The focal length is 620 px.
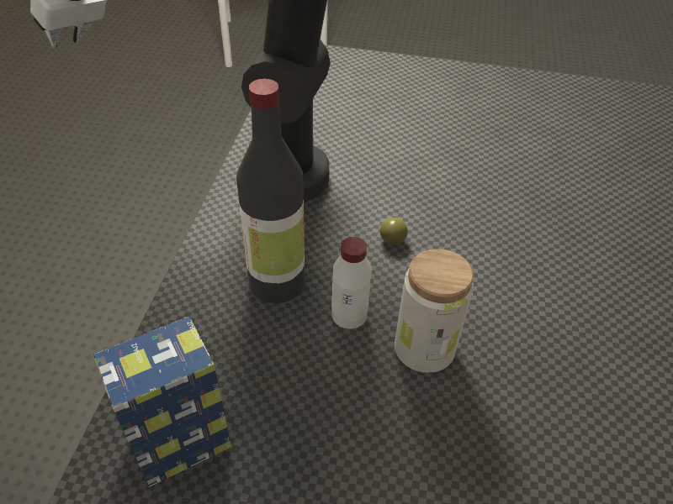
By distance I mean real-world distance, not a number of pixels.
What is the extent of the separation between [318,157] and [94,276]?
0.993 m

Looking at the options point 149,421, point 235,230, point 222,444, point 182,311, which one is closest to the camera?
point 149,421

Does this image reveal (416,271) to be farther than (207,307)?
No

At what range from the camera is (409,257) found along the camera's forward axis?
88.5cm

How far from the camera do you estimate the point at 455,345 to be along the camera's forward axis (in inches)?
28.71

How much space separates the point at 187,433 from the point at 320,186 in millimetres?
456

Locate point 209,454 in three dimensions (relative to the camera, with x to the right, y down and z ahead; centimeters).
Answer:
(-13.6, 21.8, 66.9)

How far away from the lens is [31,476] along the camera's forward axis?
1325 millimetres

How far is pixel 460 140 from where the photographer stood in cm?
107.9

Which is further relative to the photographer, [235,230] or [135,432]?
[235,230]

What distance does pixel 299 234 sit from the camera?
0.756 meters

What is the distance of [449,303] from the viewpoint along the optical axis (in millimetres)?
660

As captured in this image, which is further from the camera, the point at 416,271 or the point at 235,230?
the point at 235,230

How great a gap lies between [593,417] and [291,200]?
42.7 centimetres

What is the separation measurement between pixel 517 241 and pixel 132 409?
59.5 cm

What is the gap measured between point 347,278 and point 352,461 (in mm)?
204

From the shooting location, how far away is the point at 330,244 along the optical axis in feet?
2.947

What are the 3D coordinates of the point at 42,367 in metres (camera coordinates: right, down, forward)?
(-0.711, 0.280, 1.510)

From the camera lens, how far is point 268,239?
735 mm

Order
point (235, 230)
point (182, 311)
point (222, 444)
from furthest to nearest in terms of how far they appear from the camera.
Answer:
1. point (235, 230)
2. point (182, 311)
3. point (222, 444)

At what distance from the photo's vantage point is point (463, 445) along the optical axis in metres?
0.690

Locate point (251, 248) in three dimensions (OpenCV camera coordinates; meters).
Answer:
(-0.103, -0.005, 0.758)

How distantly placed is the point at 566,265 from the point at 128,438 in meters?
0.622
